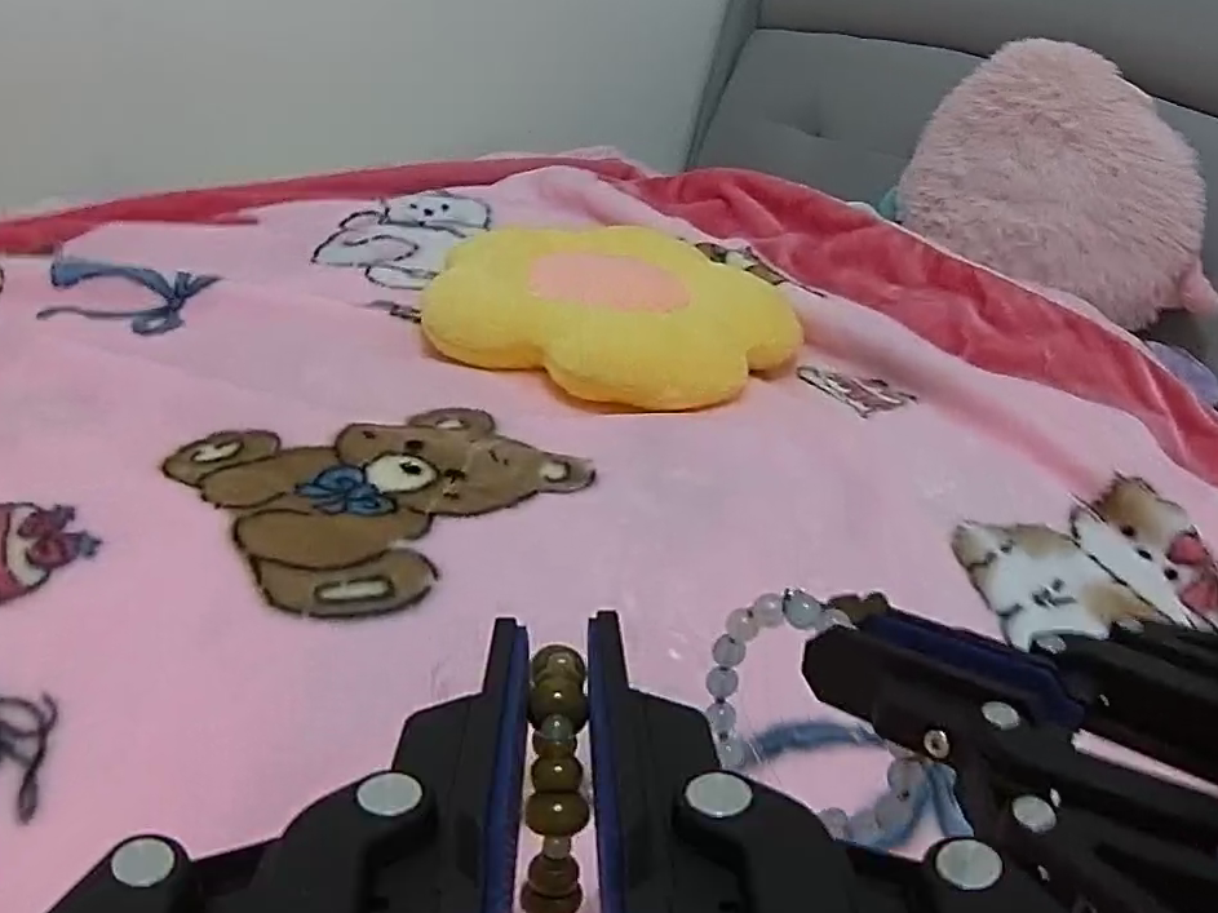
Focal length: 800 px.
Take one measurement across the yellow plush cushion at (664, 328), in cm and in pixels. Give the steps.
Actual size ≈ 29.3 cm
Edge pixels: (445, 262), (783, 365)
Size in the image = √((783 - 445)² + (365 - 262)²) = 353 px
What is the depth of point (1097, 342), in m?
0.675
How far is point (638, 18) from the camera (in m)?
1.311
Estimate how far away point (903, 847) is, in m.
0.265
